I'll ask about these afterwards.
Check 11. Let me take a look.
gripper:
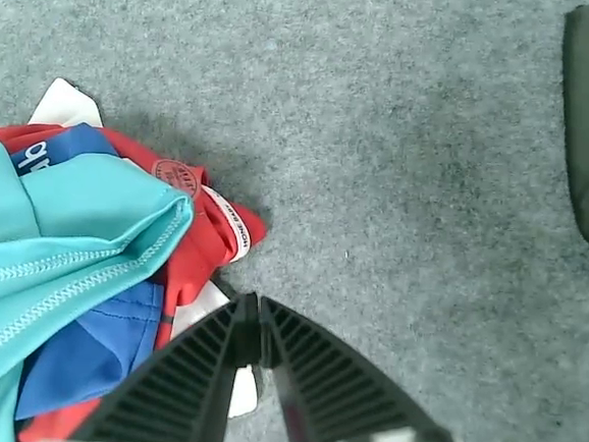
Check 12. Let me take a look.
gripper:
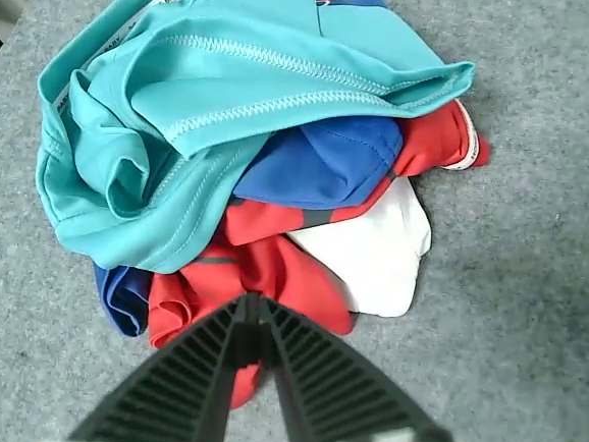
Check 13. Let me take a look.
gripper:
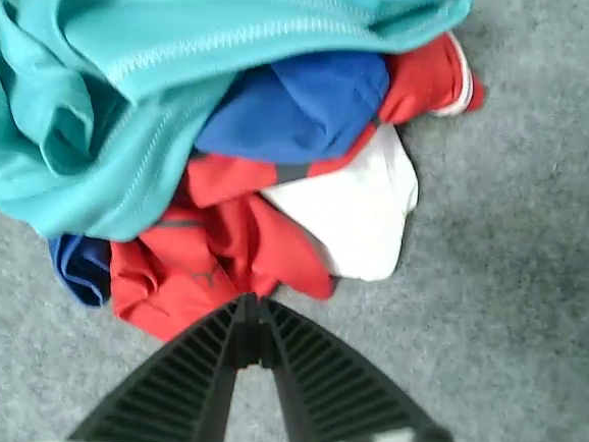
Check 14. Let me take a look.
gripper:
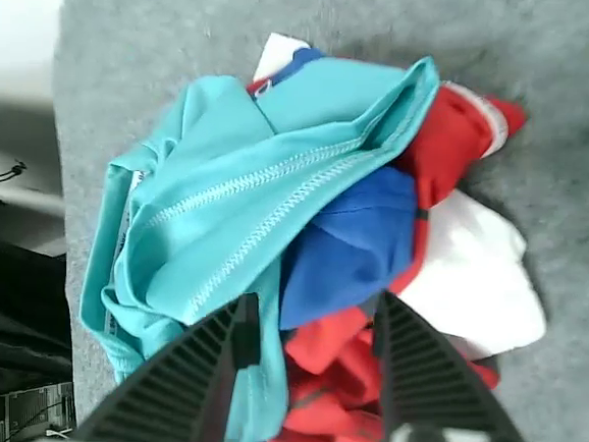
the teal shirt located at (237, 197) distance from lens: 20.3 cm
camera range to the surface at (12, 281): 49.4 cm
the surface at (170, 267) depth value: 20.8 cm
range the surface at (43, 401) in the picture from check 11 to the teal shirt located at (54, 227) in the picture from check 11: 7.9 cm
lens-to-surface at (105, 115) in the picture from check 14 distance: 43.0 cm
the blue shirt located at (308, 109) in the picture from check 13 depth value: 19.1 cm
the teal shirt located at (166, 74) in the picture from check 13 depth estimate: 16.2 cm
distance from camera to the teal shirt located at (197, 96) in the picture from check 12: 20.7 cm
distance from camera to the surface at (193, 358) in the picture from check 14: 10.1 cm
